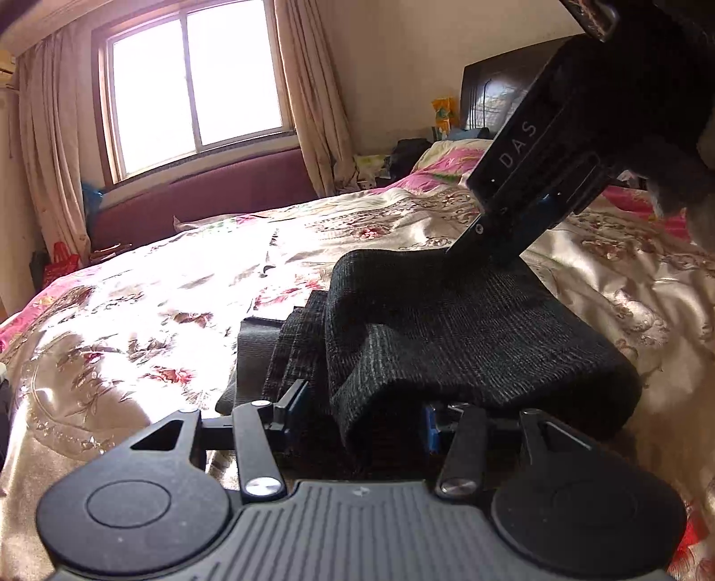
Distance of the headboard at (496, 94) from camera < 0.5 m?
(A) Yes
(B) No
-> B
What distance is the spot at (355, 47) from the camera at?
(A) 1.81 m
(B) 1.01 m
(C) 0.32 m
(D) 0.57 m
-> A
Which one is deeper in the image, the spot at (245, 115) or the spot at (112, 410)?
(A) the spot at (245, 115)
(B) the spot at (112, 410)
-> A
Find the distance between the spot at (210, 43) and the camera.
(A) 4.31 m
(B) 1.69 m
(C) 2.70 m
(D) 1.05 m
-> B
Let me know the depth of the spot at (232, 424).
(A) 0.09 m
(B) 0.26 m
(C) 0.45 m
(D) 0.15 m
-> A
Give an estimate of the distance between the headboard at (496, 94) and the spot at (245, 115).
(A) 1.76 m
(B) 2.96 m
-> A
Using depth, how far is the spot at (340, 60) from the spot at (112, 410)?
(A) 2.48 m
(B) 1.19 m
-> A
